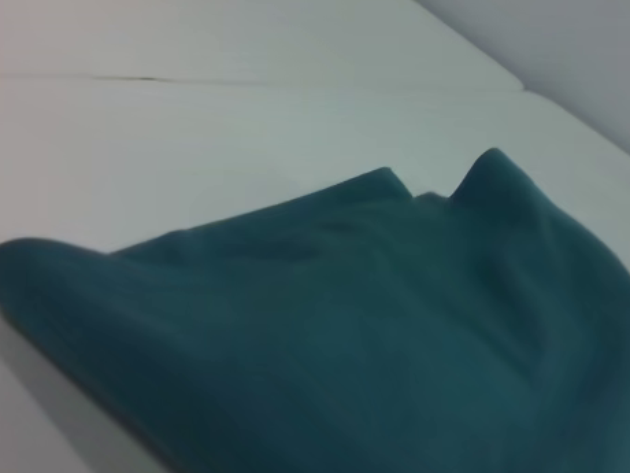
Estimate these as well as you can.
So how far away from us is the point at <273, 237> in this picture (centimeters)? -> 35.2 cm.
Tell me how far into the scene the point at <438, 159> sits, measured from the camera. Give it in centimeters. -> 52.1 cm.
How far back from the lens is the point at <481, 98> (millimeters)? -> 678 mm.
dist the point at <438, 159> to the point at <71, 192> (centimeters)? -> 26.4 cm.
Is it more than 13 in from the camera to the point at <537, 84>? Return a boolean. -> True
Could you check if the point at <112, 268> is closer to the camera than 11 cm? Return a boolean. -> False
